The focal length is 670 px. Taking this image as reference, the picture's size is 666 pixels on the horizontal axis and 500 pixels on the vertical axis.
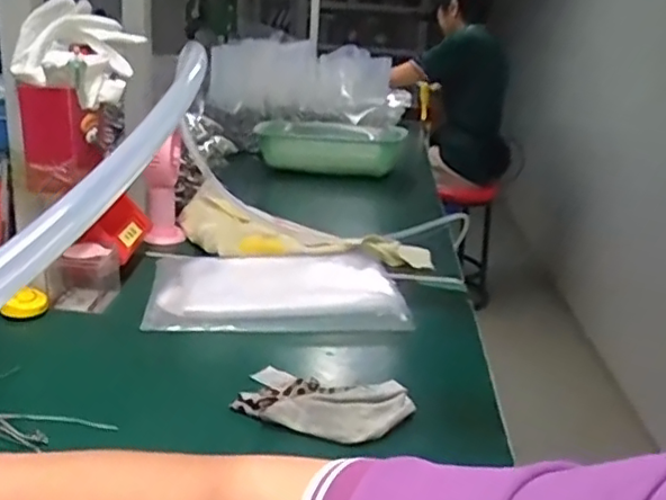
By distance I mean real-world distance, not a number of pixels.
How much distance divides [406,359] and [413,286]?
125mm

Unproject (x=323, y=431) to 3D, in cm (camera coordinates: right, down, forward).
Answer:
(-0.7, 13.2, 48.8)

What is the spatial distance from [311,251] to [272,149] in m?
0.546

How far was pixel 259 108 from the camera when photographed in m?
1.621

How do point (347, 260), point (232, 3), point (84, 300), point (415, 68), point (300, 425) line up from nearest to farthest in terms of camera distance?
1. point (300, 425)
2. point (84, 300)
3. point (347, 260)
4. point (415, 68)
5. point (232, 3)

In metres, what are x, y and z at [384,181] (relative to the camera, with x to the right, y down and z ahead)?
(0.099, -0.132, 1.308)

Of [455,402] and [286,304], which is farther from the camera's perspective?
[286,304]

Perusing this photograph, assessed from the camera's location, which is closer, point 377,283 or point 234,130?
point 377,283

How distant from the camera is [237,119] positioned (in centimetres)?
143.0

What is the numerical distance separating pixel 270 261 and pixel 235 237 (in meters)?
0.054

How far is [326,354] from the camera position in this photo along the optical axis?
632mm

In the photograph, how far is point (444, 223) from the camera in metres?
1.008

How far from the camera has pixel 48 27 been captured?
581 mm

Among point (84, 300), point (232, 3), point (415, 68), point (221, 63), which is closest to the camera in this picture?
point (84, 300)

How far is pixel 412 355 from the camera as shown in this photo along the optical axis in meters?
0.647

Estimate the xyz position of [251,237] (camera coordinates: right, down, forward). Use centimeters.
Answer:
(-9.4, -1.5, 77.0)

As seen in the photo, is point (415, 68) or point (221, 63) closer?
point (221, 63)

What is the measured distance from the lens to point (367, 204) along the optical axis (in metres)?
1.322

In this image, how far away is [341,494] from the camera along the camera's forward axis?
0.265 metres

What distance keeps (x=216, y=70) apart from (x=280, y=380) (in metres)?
1.245

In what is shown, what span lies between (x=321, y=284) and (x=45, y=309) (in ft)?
0.913

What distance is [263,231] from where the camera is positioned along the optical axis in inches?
31.33

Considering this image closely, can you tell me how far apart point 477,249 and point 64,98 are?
217.4cm
